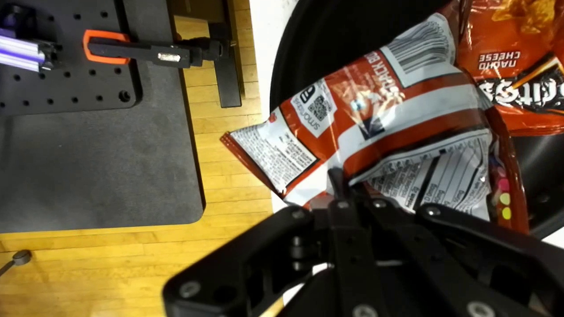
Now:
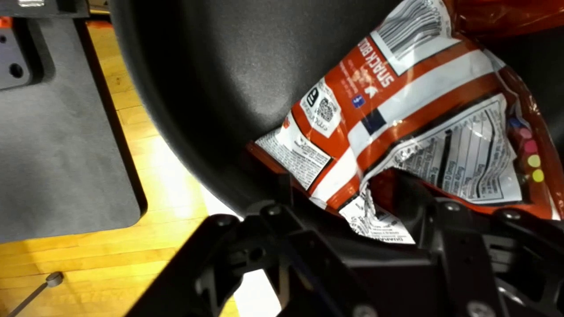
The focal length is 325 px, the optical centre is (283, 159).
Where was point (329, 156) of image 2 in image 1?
moved
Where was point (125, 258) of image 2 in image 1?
[100, 239]
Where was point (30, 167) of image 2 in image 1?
[113, 170]
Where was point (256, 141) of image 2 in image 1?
moved
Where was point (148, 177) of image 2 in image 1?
hidden
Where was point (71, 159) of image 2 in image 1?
[152, 167]
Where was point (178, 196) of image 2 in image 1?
hidden
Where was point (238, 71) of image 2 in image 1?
hidden
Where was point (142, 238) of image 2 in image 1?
hidden
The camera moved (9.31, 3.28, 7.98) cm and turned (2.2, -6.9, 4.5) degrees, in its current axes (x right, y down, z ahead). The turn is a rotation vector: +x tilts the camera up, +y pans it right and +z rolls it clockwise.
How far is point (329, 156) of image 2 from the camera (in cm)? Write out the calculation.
Match in image 1: it moved, so can't triangulate
Depth ≈ 17.2 cm
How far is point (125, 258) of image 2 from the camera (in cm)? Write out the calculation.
Match in image 1: (100, 239)
Lens distortion: small
With the camera's turn undone = (100, 239) rotated by (-2.2, 6.9, -4.5) degrees = (154, 259)
Shift in x = 154 − 125 = 29 px
Pixels from centre = 154 − 283 = -129 px
Depth = (focal length × move right − pixels from centre × move ahead) ÷ shift = (325 × 9.31 − (-129) × 7.98) ÷ 29 = (3025.75 − (-1029.42)) ÷ 29 = 4055.17 ÷ 29 = 139.8 cm
